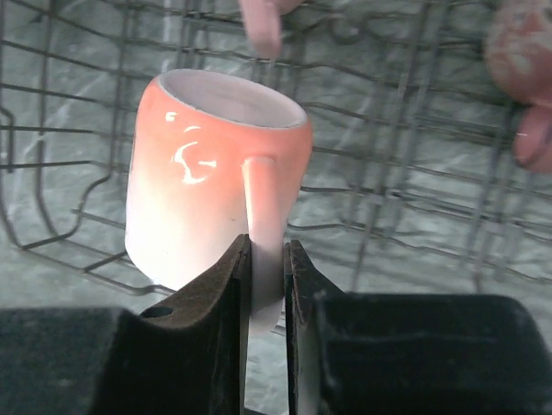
Q1. Camera distance of pixel [424, 101] (m)? Format: JSON
A1. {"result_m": 0.263}

Q2. Camera distance of pixel [102, 33] (m)? Format: JSON
A2. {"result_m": 0.330}

Q3. Camera distance of pixel [72, 293] (m)? Format: JSON
A3. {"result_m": 0.395}

